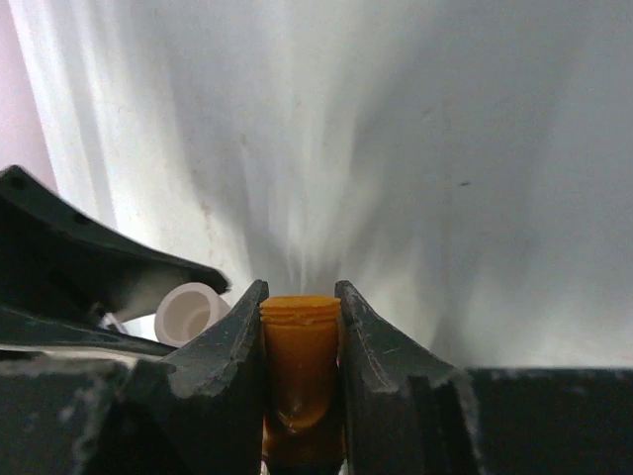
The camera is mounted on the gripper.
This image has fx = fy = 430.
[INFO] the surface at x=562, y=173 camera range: 10 centimetres.
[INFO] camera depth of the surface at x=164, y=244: 34 centimetres.
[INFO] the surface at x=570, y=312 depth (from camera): 11 centimetres.
